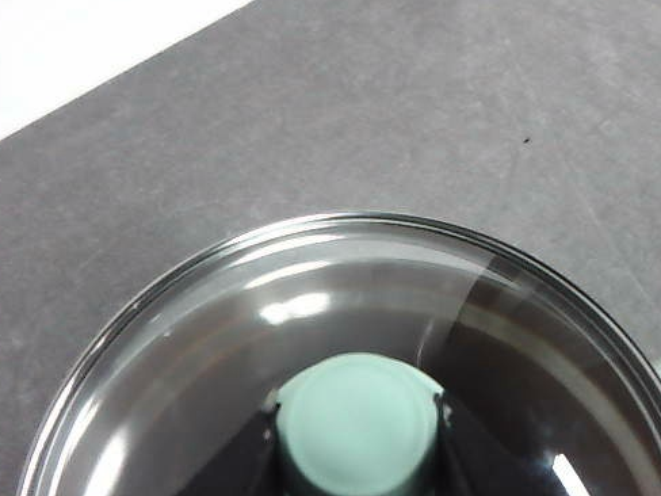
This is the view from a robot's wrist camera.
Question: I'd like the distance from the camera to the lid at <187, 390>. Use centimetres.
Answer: approx. 17.2 centimetres

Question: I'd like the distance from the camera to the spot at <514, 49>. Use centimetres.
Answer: approx. 48.7 centimetres

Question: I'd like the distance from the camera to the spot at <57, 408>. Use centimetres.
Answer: approx. 16.3 centimetres

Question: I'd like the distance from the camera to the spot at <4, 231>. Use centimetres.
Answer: approx. 40.3 centimetres

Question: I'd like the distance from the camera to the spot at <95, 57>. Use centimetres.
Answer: approx. 48.6 centimetres

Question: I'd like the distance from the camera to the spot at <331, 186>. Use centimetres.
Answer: approx. 40.8 centimetres

